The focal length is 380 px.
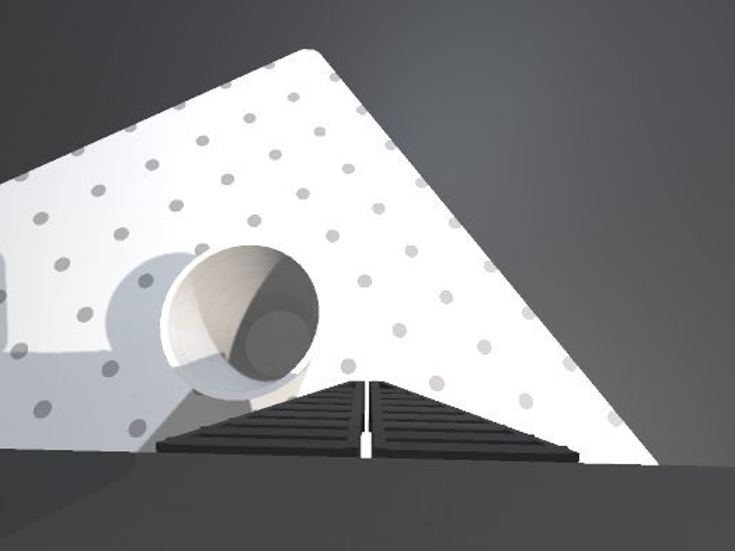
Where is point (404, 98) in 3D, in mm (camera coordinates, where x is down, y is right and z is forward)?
(-157, 33, 331)

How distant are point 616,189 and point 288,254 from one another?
0.288 m

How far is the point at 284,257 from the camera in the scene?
18.1cm

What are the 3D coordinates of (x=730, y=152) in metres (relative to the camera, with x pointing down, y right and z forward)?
(-0.110, 0.321, 0.337)

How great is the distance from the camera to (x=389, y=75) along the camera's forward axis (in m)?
0.338

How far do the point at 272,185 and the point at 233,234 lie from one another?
0.163ft

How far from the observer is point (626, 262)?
0.298 m

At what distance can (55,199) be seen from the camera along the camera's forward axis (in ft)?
0.925

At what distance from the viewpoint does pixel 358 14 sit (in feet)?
1.174

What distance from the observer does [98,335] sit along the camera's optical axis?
25.6 cm

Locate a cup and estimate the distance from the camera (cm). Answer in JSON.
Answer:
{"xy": [243, 320], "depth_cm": 24.5}

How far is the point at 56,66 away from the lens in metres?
0.318

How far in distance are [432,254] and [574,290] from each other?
0.109 m

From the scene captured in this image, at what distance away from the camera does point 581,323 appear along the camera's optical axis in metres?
0.281

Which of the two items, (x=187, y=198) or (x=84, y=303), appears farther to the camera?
(x=187, y=198)

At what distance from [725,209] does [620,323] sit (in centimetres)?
14.9
